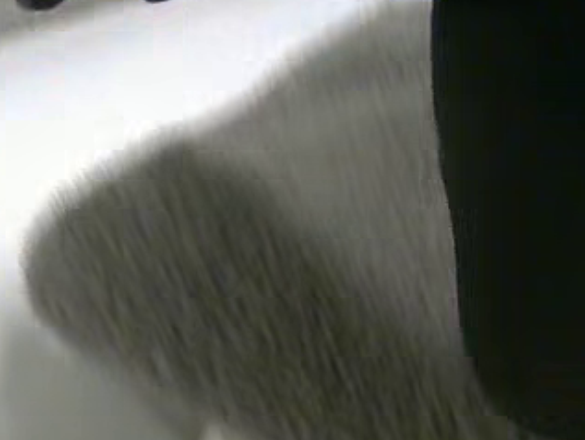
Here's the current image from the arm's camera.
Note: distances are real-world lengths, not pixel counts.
The Euclidean distance from pixel [19, 85] to pixel [174, 52] measures 4 inches.
In terms of distance to the camera, between pixel [157, 60] and pixel [26, 195] the larger belongs to pixel [157, 60].
Between pixel [69, 21] and pixel [26, 104], the nearer to the camera turns out to be pixel [26, 104].
The camera sees pixel [174, 52] at a depth of 19 inches.
When pixel [19, 85] and pixel [187, 93] are compared by distance to the camera, the closer is pixel [187, 93].
Pixel [26, 104] and pixel [187, 93] are 5 inches apart.
The 3D distance between pixel [157, 60] and pixel [26, 195] comes to 7 inches.
